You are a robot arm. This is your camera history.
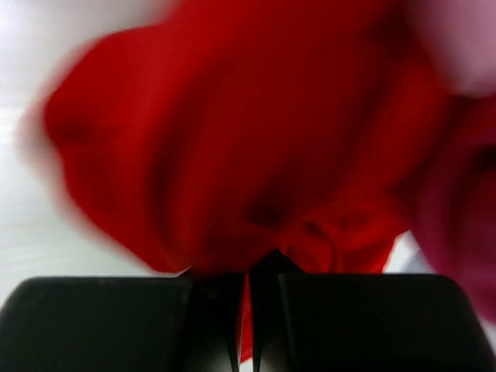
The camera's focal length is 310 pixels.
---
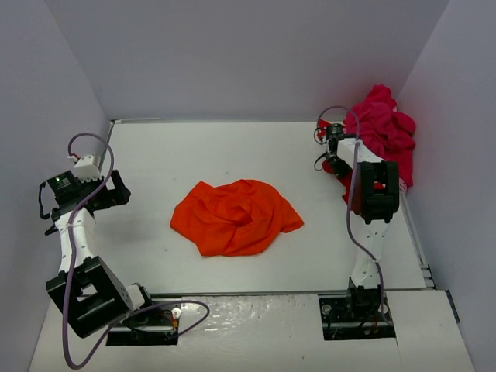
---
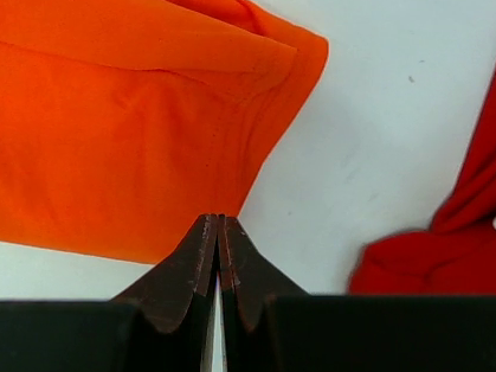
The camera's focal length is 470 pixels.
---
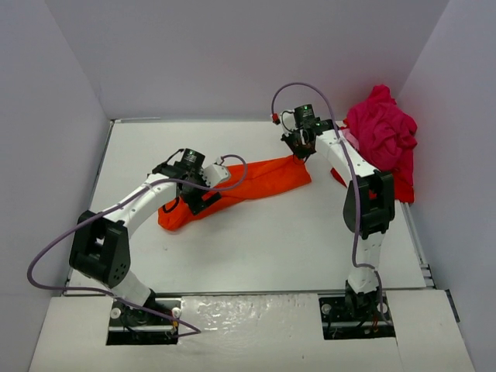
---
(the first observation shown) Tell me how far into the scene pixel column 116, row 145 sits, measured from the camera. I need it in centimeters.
10.0
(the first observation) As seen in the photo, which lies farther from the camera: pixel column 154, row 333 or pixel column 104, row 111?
pixel column 104, row 111
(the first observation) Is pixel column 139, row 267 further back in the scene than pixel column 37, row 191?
Yes
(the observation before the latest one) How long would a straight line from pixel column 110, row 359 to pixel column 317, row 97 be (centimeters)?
23.9
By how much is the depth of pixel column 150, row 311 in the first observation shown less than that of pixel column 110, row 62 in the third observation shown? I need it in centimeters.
18.3
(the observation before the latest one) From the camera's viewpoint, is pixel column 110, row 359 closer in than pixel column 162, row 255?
Yes
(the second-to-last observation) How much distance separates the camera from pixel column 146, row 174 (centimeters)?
23.8
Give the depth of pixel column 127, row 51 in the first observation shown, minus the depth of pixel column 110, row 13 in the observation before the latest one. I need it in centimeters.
-11.4
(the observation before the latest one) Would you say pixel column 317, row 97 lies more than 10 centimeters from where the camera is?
Yes
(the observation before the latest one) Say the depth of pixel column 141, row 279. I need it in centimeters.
9.2
